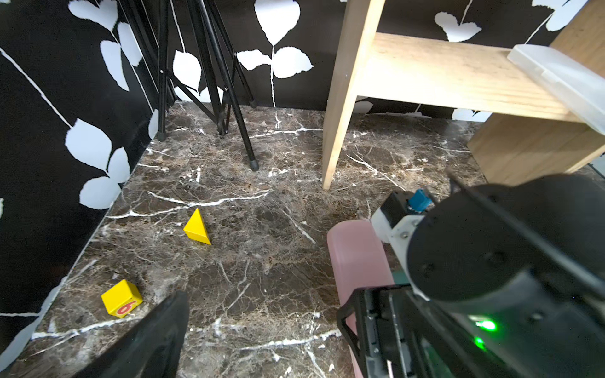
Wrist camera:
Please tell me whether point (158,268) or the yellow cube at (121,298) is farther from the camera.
point (158,268)
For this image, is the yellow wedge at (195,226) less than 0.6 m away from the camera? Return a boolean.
true
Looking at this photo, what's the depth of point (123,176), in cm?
roughly 46.2 cm
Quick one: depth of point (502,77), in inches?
roughly 12.5 in
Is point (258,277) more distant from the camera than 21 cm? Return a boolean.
true
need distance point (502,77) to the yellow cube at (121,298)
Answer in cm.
roughly 60.9 cm
